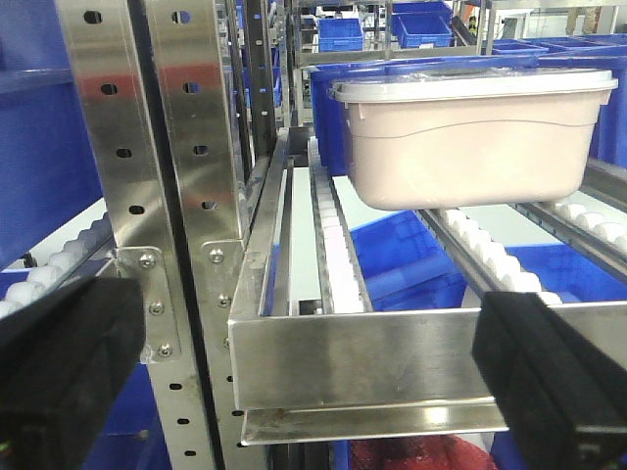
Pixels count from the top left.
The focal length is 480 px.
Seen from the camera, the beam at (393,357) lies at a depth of 32 centimetres.
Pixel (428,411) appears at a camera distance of 34 centimetres.
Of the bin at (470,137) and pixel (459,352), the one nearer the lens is pixel (459,352).
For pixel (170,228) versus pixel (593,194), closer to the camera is pixel (170,228).
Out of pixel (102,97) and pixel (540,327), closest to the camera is pixel (540,327).
